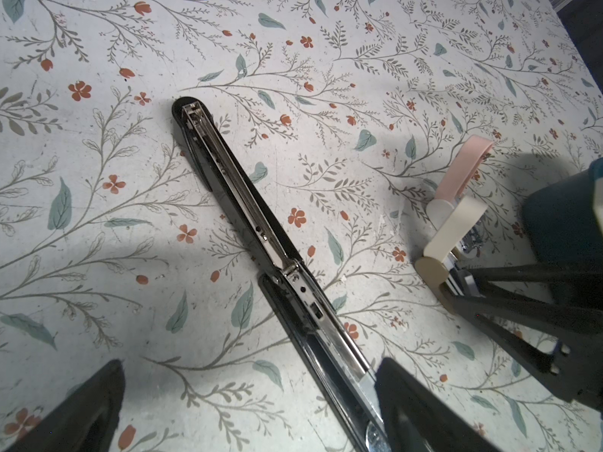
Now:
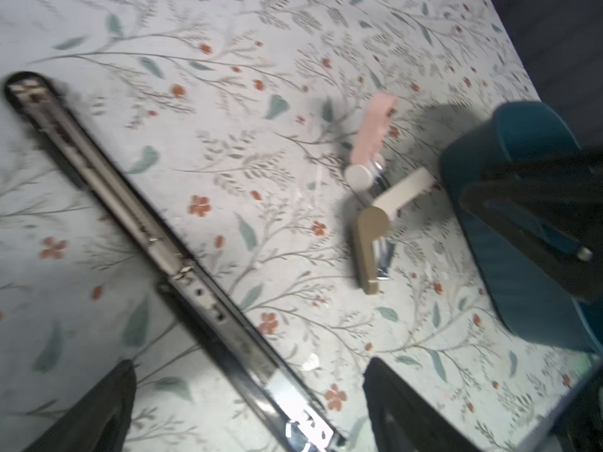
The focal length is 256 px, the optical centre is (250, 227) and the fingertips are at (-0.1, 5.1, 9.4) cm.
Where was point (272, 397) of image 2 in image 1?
[359, 399]
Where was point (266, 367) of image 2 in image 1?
[355, 370]
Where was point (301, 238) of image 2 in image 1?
[382, 260]
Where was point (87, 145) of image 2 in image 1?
[225, 156]
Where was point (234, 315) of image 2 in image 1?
[331, 316]
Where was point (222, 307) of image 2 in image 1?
[321, 306]
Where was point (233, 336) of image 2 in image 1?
[329, 334]
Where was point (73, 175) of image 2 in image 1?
[210, 179]
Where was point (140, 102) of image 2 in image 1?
[256, 127]
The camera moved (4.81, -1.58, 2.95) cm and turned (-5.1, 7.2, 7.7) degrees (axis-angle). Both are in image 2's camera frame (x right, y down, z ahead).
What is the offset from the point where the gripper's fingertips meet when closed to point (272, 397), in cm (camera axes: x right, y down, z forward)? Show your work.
Same point in image 1: (359, 399)
Lens distortion: small
Without the rotation = (359, 399) rotated by (5.1, -7.2, -7.7) degrees = (337, 349)
Parallax in x = 337 - 272 = 65 px
Pixels from centre = 337 - 250 = 87 px
Depth = (focal length * move right - pixels from centre * move ahead) / parallax = (256 * 4.81 - 87 * 2.95) / 65 = (1231.36 - 256.65) / 65 = 974.71 / 65 = 15.0 cm
Right of the camera ~ 1.3 cm
Down from the camera ~ 9.4 cm
Offset = (right, down, depth) - fingertips = (1.3, 9.4, 15.0) - (-0.1, 5.1, 9.4) = (1.4, 4.3, 5.6) cm
If I closed now, would that point be between the fingertips? no
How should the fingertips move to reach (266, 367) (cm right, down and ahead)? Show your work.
Same point in image 1: (355, 370)
Lens distortion: small
Without the rotation = (355, 370) rotated by (5.1, -7.2, -7.7) degrees = (331, 324)
Parallax in x = 331 - 266 = 65 px
Pixels from centre = 331 - 250 = 81 px
Depth = (focal length * move right - pixels from centre * move ahead) / parallax = (256 * 4.81 - 81 * 2.95) / 65 = (1231.36 - 238.95) / 65 = 992.41 / 65 = 15.3 cm
Right of the camera ~ 1.0 cm
Down from the camera ~ 7.9 cm
Offset = (right, down, depth) - fingertips = (1.0, 7.9, 15.3) - (-0.1, 5.1, 9.4) = (1.1, 2.8, 5.9) cm
If I closed now, would that point be between the fingertips? no
